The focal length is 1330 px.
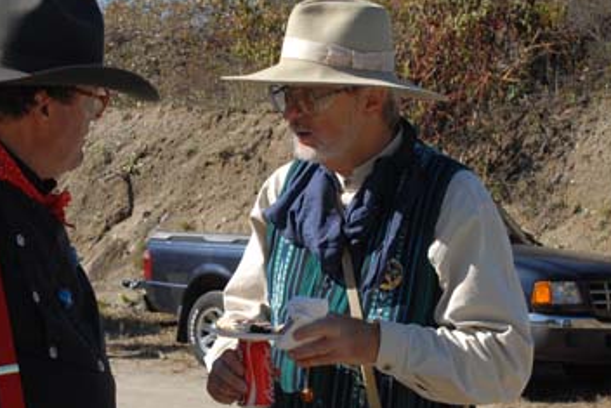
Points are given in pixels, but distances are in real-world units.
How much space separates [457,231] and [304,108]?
0.55m

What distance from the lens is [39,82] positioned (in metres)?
2.64

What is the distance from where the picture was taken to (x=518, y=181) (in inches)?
666

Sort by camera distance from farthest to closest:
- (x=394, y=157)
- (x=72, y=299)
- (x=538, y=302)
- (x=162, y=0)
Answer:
1. (x=162, y=0)
2. (x=538, y=302)
3. (x=394, y=157)
4. (x=72, y=299)

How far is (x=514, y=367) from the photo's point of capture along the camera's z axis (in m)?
3.08

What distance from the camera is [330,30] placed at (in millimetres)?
3394

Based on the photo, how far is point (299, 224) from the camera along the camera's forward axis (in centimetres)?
335

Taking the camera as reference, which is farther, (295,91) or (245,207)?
(245,207)

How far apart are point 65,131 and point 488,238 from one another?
3.32ft

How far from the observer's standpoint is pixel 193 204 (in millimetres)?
19450

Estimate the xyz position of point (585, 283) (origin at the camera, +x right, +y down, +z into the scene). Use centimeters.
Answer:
(221, 63, 1069)

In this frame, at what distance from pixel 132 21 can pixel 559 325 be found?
15818 millimetres

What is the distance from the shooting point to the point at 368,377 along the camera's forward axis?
3.08 meters

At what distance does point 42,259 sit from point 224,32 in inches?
814

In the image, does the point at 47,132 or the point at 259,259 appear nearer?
the point at 47,132

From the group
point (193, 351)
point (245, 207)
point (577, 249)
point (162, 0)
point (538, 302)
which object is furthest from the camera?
point (162, 0)

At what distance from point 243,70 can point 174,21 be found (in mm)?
3225

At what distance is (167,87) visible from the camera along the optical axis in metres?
22.8

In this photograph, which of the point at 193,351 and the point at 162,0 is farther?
the point at 162,0

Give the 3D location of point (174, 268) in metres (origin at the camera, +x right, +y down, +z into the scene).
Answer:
(-1.28, 0.63, 12.95)

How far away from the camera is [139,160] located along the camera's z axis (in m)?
21.0

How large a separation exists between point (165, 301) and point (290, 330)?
10.3 metres

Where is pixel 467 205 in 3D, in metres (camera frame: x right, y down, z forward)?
(0.38, 0.00, 3.12)
